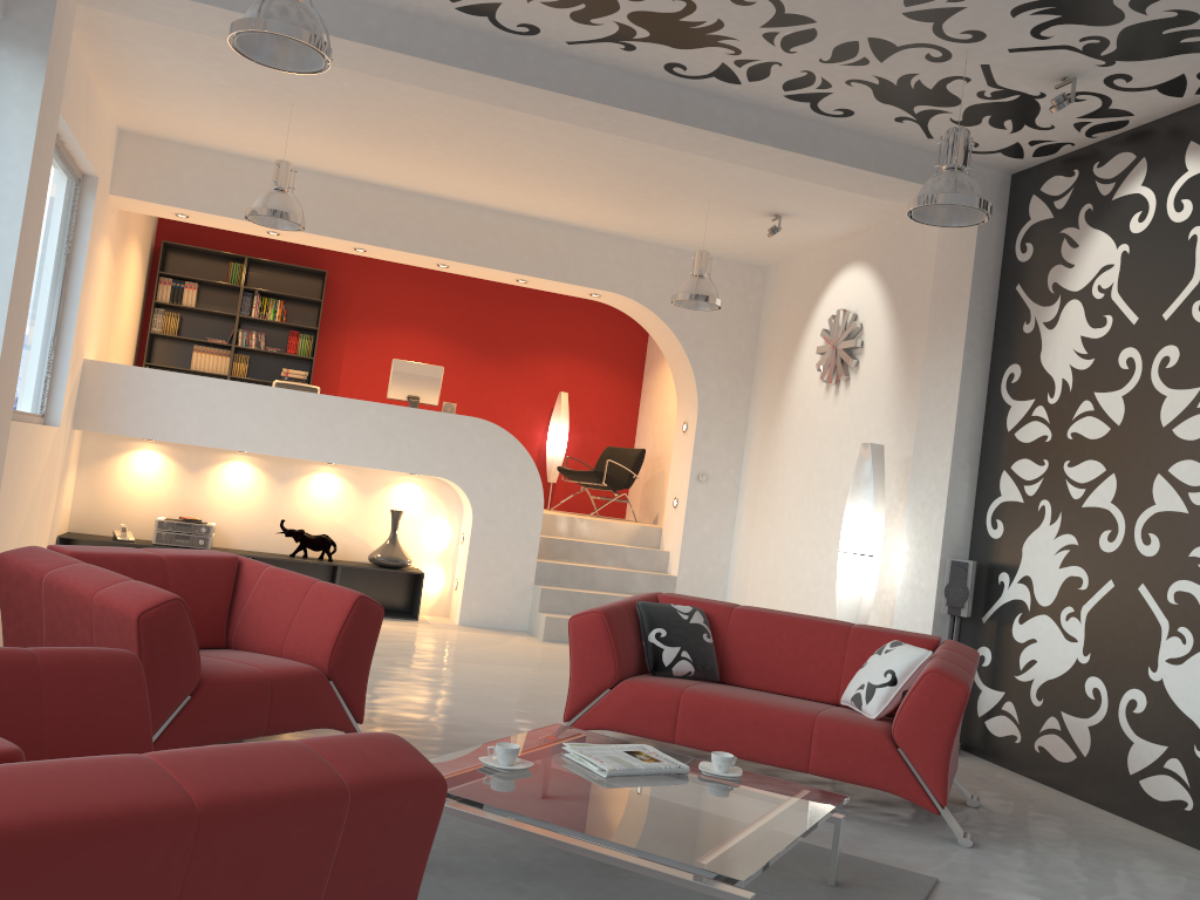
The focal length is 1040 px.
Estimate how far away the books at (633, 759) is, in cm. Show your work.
Edges: (569, 759), (680, 761)
True size ≈ 38.2 cm
Apparent size = √((680 − 569)² + (761 − 759)²) = 111 px
Distance from the camera = focal length × true size / apparent size = 1040 × 38.2 / 111 = 357.9 cm
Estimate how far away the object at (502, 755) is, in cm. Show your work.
Edges: (480, 761), (532, 761)
True size ≈ 16.7 cm
Apparent size = 532 − 480 = 52 px
Distance from the camera = focal length × true size / apparent size = 1040 × 16.7 / 52 = 334.0 cm
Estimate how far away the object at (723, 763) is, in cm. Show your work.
Edges: (698, 764), (743, 771)
True size ≈ 15.6 cm
Apparent size = √((743 − 698)² + (771 − 764)²) = 46 px
Distance from the camera = focal length × true size / apparent size = 1040 × 15.6 / 46 = 352.7 cm
